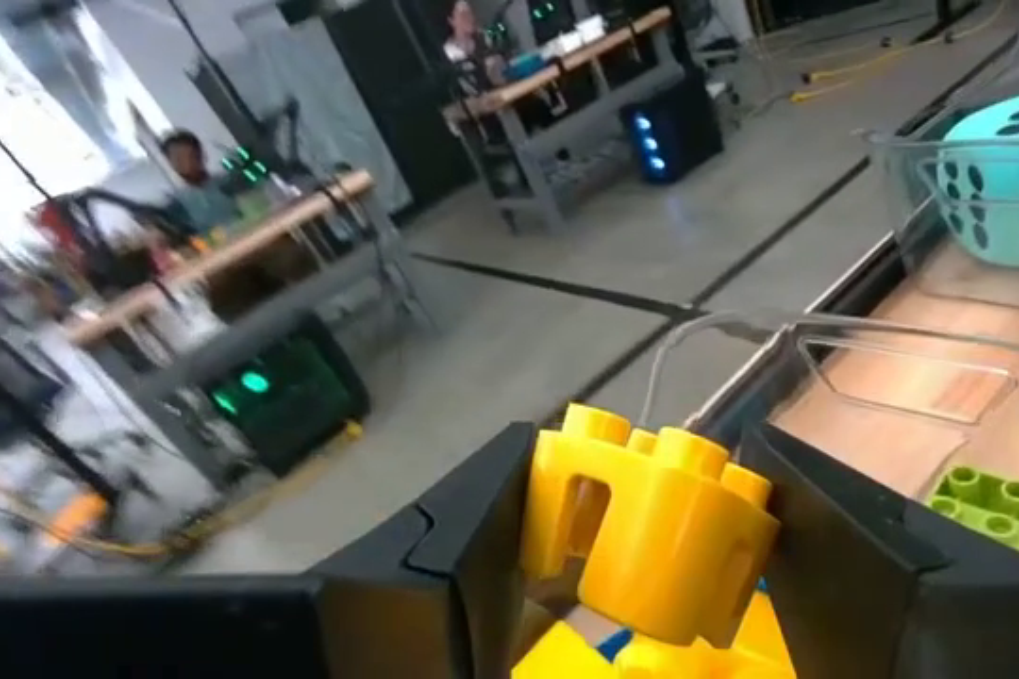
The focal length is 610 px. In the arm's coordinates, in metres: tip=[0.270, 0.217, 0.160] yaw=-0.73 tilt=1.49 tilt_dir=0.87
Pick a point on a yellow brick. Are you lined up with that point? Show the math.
Yellow brick: at (646, 519)
Spot straight below the gripper: below the image
Gap right in the image ≈ 0.003 m
Gap up in the image ≈ -0.031 m (as if seen from straight overhead; perspective puts the point's pixel above the landing spot)
Image right, in the arm's axes = (cos(yaw), sin(yaw)) = (cos(-0.73), sin(-0.73)) = (0.745, -0.667)
Image up, in the arm's axes = (-sin(yaw), cos(yaw)) = (0.667, 0.745)
Move = gap right * image right + gap up * image up = 0.003 * (0.745, -0.667) + (-0.031) * (0.667, 0.745) = (-0.018, -0.025) m
Goal = tip + move = (0.270, 0.217) + (-0.018, -0.025) = (0.252, 0.192) m
Distance to move = sqrt((-0.018)^2 + (-0.025)^2) = 0.031 m
Lined up (within 0.02 m)? 0.031 >= 0.02, so no
